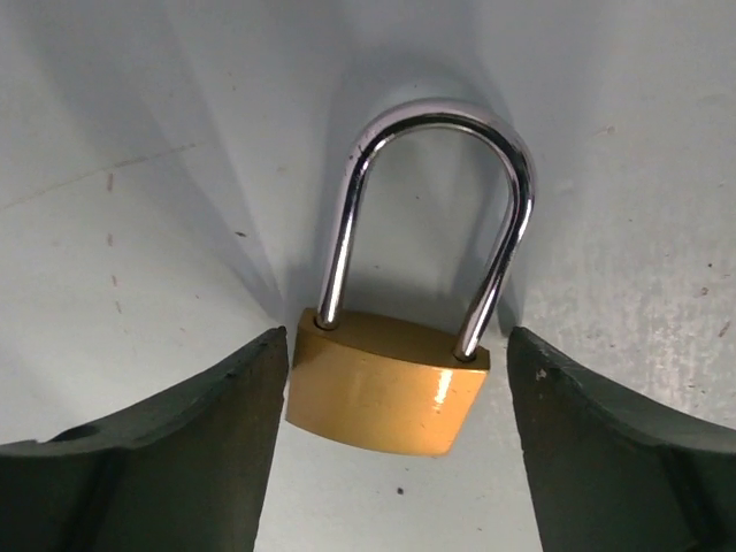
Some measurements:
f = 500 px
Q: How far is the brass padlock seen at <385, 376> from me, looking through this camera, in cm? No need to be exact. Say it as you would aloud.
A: fourteen centimetres
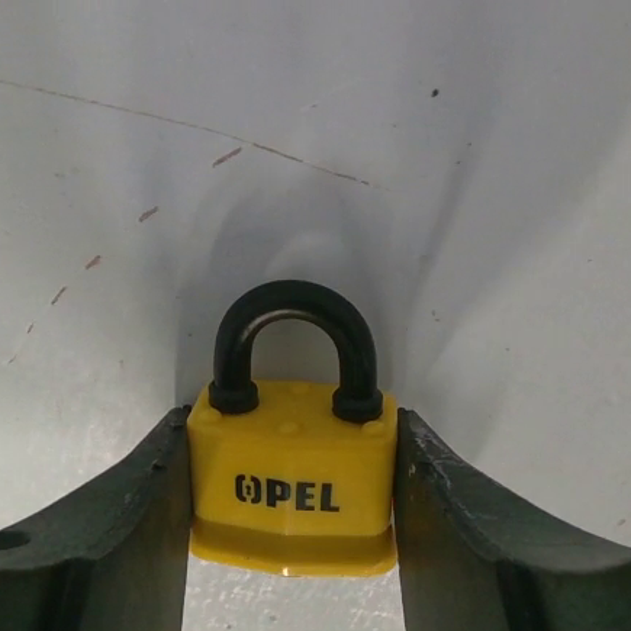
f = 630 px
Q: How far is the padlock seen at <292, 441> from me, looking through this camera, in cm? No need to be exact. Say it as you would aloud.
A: twelve centimetres
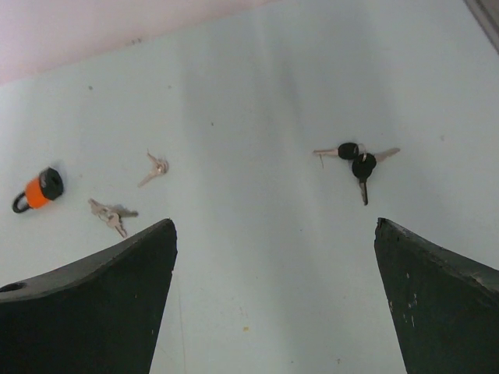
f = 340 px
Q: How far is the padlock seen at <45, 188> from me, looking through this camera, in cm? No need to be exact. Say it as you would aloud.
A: forty-four centimetres
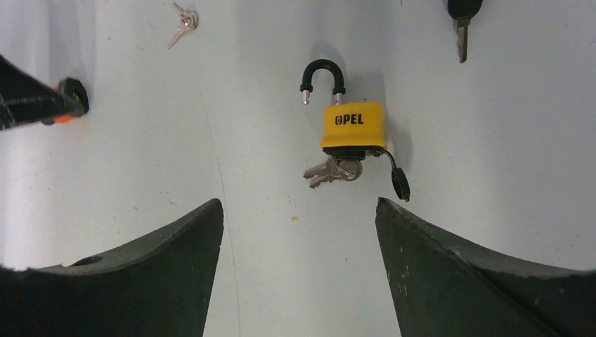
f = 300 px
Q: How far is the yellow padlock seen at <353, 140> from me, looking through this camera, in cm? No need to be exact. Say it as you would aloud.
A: twenty-two centimetres
